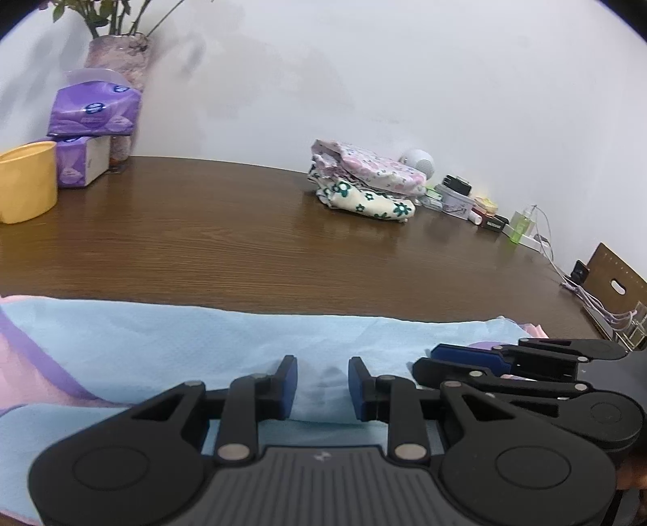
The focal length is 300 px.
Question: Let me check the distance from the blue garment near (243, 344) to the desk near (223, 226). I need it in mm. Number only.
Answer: 179

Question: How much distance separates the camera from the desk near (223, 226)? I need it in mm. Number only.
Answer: 308

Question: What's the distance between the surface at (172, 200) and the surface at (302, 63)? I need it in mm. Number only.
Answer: 415

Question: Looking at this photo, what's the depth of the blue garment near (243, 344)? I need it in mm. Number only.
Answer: 174

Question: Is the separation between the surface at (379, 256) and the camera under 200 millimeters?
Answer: Nope

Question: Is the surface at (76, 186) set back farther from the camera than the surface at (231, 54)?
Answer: Nope

